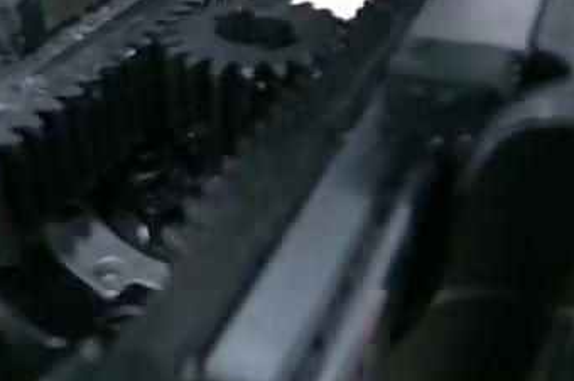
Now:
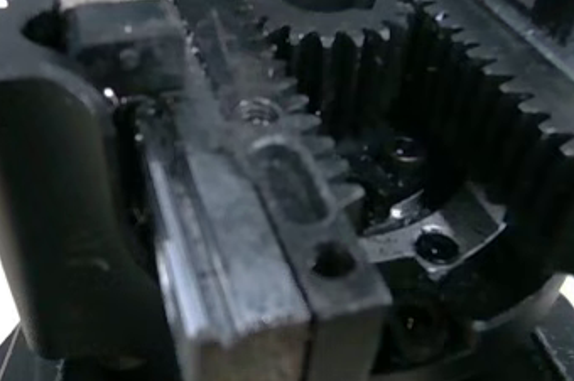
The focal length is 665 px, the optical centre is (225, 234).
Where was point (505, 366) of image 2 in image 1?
on the gripper
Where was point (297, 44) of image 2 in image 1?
on the gripper
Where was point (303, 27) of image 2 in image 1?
on the gripper
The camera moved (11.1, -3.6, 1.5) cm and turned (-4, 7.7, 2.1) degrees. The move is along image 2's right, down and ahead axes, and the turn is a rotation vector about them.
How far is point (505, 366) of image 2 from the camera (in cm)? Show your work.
Same point in image 1: it moves with the camera, so can't triangulate
Estimated depth ≈ 6.9 cm
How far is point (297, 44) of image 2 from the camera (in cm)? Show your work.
Same point in image 1: it moves with the camera, so can't triangulate
Estimated depth ≈ 6.1 cm
